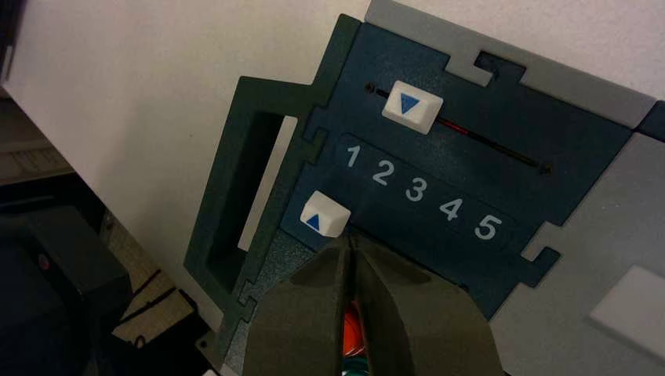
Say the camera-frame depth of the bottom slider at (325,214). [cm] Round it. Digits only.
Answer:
14
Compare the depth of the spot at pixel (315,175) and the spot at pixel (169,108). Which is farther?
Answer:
spot at pixel (169,108)
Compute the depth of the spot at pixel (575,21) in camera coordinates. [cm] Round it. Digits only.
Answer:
17
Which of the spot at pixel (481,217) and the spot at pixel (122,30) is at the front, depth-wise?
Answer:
spot at pixel (481,217)
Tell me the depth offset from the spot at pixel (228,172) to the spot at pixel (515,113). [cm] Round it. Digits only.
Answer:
-6
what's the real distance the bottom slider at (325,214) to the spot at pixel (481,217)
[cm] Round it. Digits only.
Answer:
6
